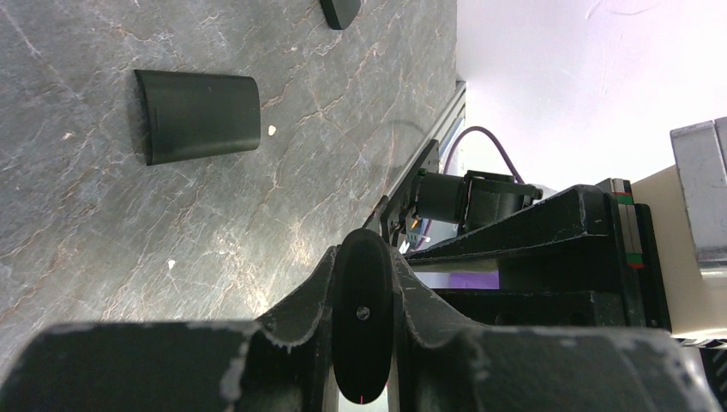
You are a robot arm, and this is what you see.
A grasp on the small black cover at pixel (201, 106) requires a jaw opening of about 3.8 centimetres.
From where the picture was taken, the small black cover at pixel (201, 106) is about 17.2 centimetres away.
